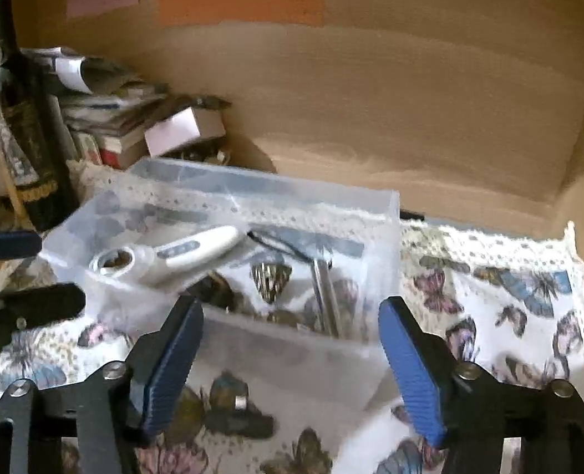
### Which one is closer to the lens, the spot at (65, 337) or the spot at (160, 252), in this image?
spot at (65, 337)

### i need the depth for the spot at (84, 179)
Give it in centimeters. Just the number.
36.3

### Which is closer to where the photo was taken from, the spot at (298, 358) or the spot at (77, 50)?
spot at (298, 358)

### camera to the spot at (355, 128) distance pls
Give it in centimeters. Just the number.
37.0

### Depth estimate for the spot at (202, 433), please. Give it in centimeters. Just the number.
19.0

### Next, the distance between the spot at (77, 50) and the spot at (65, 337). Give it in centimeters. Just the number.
41.7

